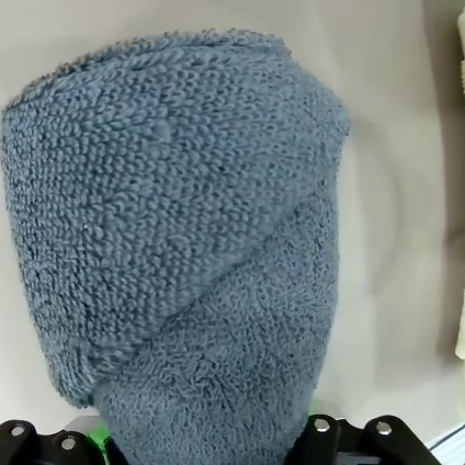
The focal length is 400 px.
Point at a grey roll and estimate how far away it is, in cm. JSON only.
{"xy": [180, 263], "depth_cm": 7.4}
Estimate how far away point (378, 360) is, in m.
0.19
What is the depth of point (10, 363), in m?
0.16
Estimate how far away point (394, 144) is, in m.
0.14
